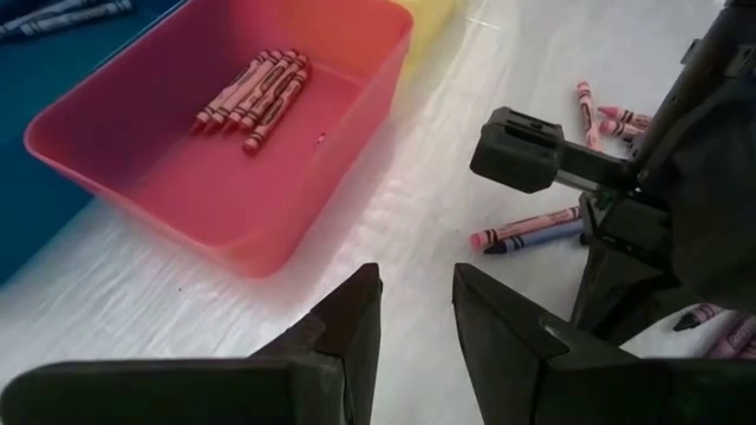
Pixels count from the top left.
Along the gripper's pointing direction, the pink-red crayon at (274,113) lies ahead of the fingertips by 17.5 cm.
For alignment with the pink crayon at (489,236), the direction of travel is right.
Lining the jaws up with the purple crayon at (728,350) requires a translation of 18.0 cm right and 8.5 cm down.
For pointing at the pink-red crayon at (274,113), the required shift in the wrist image is up.
The off-center distance of the pink-red crayon at (274,113) from the gripper centerline is 8.5 cm left.
